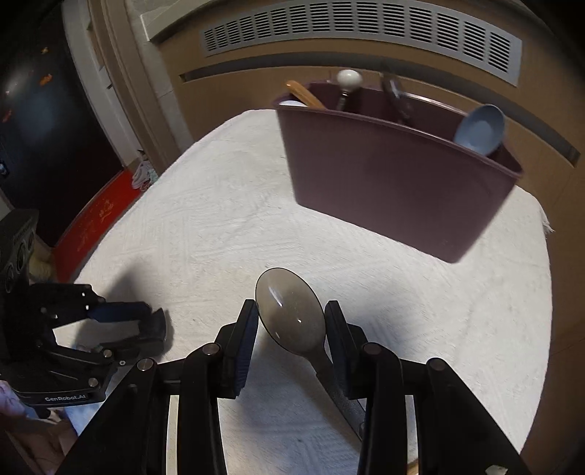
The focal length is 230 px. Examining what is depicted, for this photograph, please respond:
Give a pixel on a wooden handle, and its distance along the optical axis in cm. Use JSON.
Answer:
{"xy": [305, 95], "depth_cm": 13.8}

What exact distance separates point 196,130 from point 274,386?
707mm

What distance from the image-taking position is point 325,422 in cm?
10.8

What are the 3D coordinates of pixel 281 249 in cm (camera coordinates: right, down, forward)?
(-0.8, 0.1, 18.8)

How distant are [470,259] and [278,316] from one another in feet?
0.565

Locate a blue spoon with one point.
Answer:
(480, 130)

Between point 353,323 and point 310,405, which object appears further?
point 353,323

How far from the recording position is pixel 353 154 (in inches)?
5.27

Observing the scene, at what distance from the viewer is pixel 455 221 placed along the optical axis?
123mm

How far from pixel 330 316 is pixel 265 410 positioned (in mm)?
78

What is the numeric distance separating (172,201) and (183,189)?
2.2cm

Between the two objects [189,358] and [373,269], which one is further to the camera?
[373,269]

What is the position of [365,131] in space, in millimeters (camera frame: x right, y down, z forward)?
(44, -69, 115)

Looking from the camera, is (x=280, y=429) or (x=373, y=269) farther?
(x=373, y=269)

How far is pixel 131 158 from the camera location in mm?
1486

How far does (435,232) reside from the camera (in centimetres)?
14.1

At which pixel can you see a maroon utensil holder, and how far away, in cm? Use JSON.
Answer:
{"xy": [395, 182], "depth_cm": 13.1}

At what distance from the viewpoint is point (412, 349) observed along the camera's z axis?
0.126 metres

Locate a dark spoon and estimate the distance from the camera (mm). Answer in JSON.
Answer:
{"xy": [288, 312], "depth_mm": 121}

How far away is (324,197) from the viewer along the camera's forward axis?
7.21 inches

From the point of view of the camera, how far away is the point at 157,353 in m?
0.140
